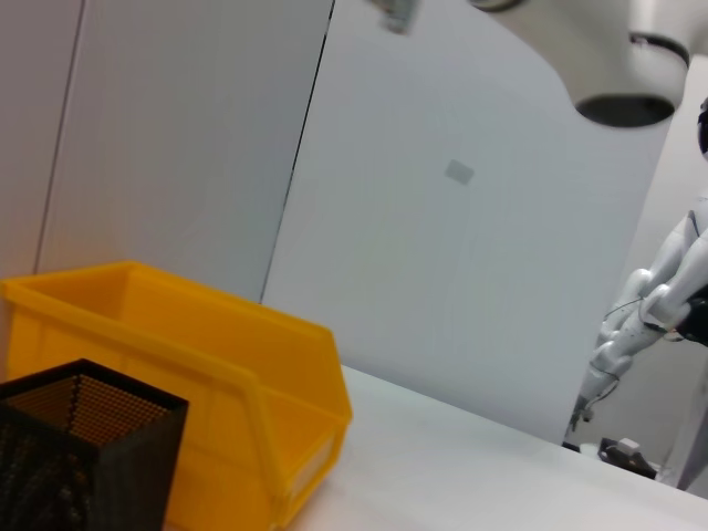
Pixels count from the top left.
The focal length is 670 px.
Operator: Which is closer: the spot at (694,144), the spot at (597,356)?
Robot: I'd say the spot at (597,356).
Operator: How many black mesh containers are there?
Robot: Just one
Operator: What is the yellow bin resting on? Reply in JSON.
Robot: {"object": "yellow bin", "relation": "on", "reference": "white table"}
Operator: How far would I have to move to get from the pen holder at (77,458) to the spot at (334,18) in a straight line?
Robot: Just about 644 mm.
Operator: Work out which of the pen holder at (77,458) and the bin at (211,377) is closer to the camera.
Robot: Going with the pen holder.
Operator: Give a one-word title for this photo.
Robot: Workspace
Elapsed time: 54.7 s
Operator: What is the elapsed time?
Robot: The elapsed time is 54.7 s.
